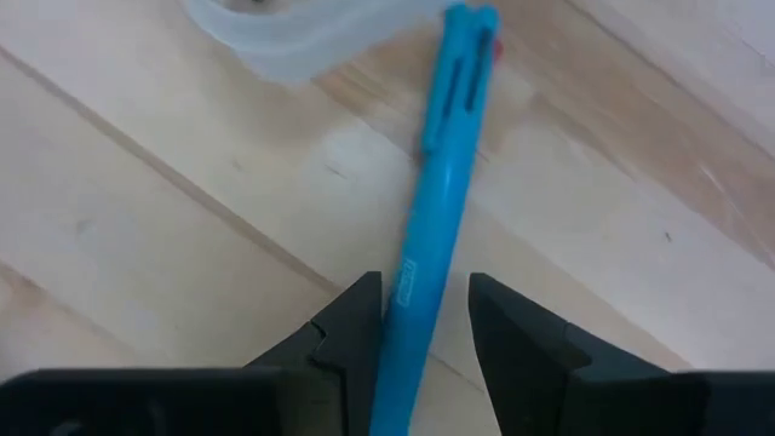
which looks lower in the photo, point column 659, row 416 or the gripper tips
In the photo, point column 659, row 416 appears lower than the gripper tips.
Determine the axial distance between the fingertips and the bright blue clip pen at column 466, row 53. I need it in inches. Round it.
Approximately 1 inch.
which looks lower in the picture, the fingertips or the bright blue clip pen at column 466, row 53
The fingertips are lower in the picture.
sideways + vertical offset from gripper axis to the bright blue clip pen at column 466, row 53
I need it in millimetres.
It's 12 millimetres right and 61 millimetres up in the gripper's frame.
